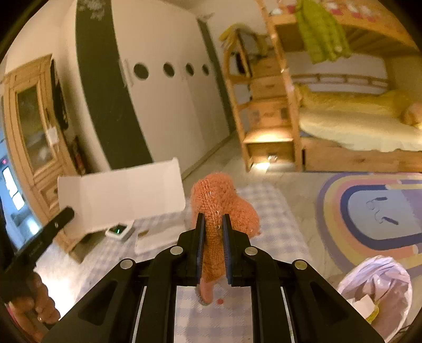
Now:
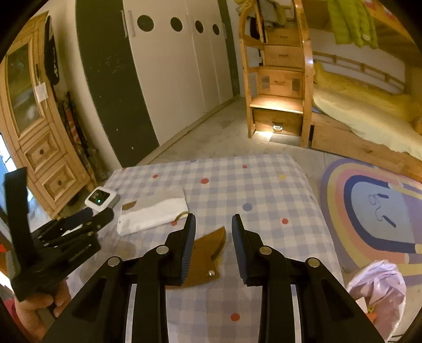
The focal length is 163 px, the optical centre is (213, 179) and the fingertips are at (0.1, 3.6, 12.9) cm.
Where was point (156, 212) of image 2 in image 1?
[164, 236]
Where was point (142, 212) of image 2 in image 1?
[153, 237]
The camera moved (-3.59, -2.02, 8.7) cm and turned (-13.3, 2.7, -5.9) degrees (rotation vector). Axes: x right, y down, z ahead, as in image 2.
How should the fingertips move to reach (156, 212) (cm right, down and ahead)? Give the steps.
In image 1: (164, 236)
Lens distortion: too large to triangulate
Depth by eye ≈ 24.9 cm
Right of the camera ≈ -9.1 cm
Down from the camera ≈ 5.3 cm
Offset = (right, down, depth) - fingertips = (-9.1, 5.3, 24.9) - (0.1, 3.6, 12.9) = (-9.2, 1.7, 12.0) cm
Would closing now pinch that exact spot? no
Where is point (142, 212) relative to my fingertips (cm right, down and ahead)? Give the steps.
In image 1: (153, 237)
Lens distortion: too large to triangulate
Depth by eye ≈ 25.4 cm
Right of the camera ≈ -12.0 cm
Down from the camera ≈ 5.4 cm
Offset = (right, down, depth) - fingertips = (-12.0, 5.4, 25.4) - (0.1, 3.6, 12.9) = (-12.1, 1.8, 12.5) cm
Would closing now pinch that exact spot? no
